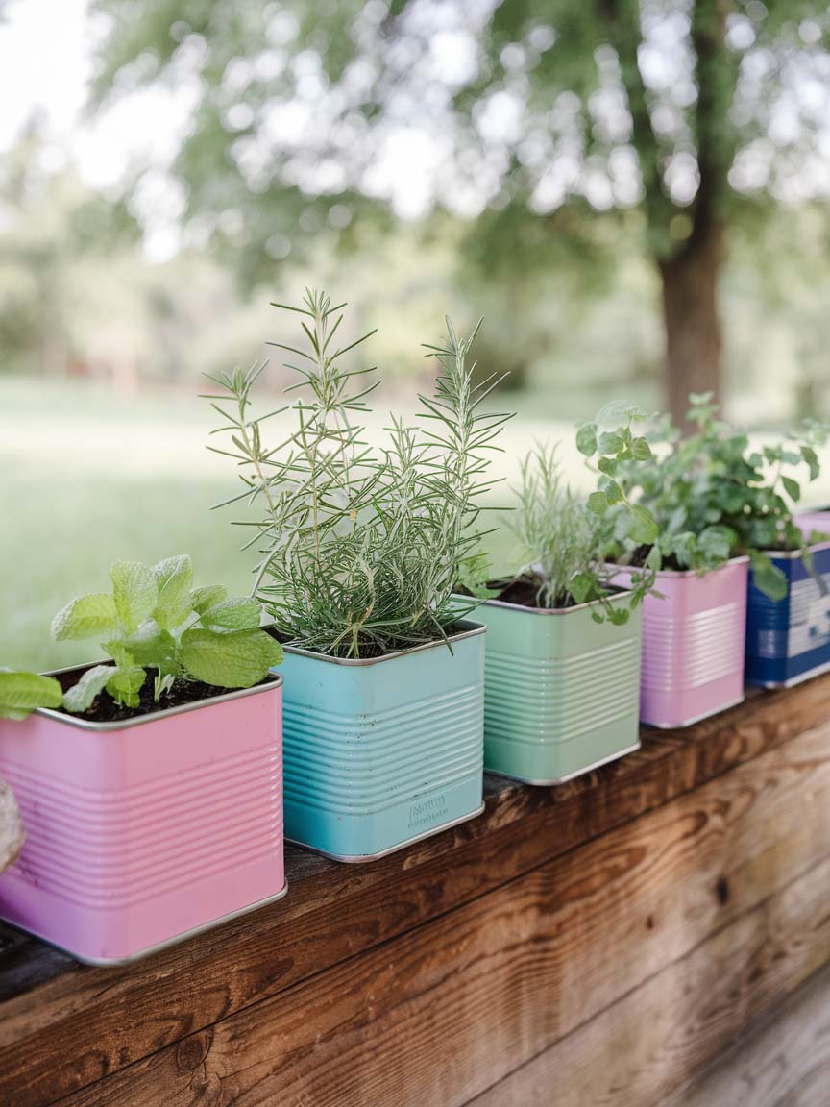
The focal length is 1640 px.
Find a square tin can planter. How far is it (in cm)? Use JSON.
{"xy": [382, 747], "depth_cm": 84.0}
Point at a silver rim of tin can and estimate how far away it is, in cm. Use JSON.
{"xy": [153, 714], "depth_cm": 73.5}
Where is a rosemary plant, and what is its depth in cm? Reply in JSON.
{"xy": [356, 496], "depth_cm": 85.0}
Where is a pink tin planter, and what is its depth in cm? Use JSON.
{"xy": [692, 643], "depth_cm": 110.0}
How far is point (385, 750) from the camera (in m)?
0.84
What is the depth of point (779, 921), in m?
1.33
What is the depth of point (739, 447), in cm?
117.9
